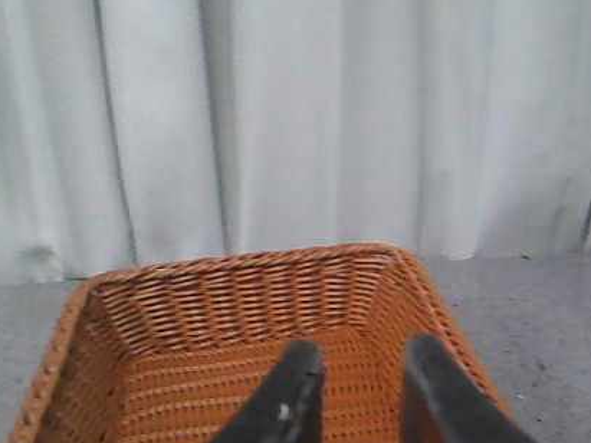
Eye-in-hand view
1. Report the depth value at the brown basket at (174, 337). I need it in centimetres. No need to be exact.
53 cm
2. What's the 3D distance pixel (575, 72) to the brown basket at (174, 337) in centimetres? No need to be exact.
39 cm
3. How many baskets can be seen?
Just one.
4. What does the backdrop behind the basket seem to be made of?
It seems to be made of pale fabric hanging in folds, like a curtain.
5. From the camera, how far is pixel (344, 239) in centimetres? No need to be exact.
67 cm
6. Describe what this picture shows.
An empty orange-brown woven basket sits on a speckled grey surface in front of a pale curtain, with two blurry dark gripper fingers at the bottom of the view.
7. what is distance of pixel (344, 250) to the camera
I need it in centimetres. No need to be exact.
53 cm
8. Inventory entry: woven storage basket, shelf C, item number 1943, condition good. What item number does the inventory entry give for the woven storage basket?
The item number given is 1943.
